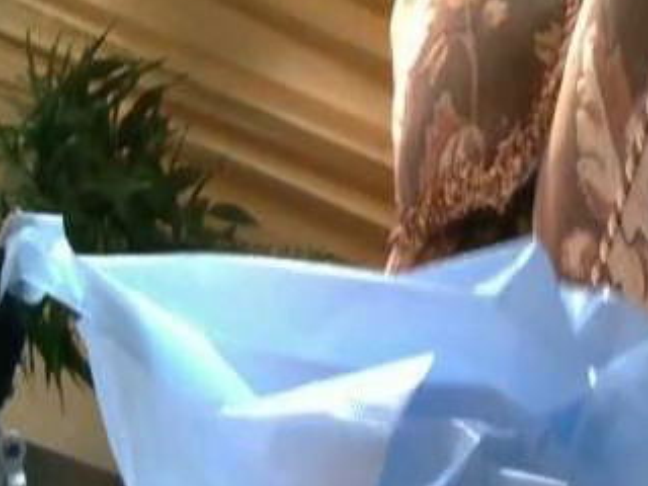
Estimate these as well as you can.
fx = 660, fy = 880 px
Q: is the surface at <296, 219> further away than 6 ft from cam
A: Yes.
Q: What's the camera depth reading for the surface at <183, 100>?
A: 8.5 ft.
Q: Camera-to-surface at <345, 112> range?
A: 8.3 ft.
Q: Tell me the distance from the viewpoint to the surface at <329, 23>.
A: 7.8 ft.
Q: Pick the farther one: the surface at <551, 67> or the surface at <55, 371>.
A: The surface at <55, 371>.
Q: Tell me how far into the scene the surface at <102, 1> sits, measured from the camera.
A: 8.3 ft.
